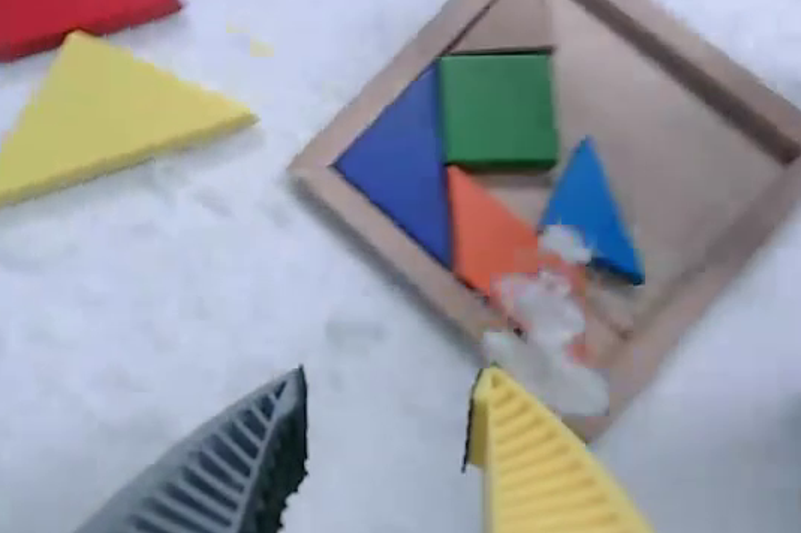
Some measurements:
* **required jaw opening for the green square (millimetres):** 31
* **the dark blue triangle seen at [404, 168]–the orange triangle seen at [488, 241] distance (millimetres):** 31
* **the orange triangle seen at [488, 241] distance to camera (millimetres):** 185
